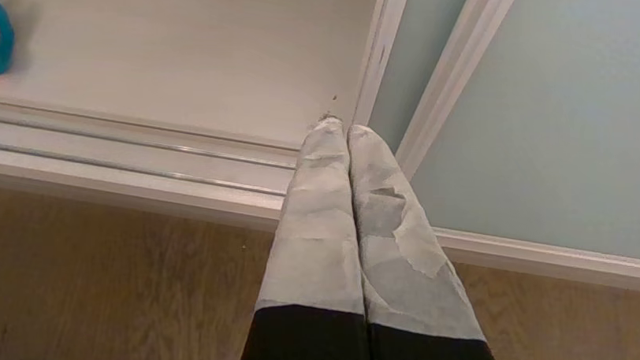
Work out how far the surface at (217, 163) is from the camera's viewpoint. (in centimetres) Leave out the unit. 69.0
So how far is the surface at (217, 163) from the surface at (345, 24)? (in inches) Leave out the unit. 11.9
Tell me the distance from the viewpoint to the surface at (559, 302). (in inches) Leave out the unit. 28.7
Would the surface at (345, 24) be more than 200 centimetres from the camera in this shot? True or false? False
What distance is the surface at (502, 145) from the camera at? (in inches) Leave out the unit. 18.4
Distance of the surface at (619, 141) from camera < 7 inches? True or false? False
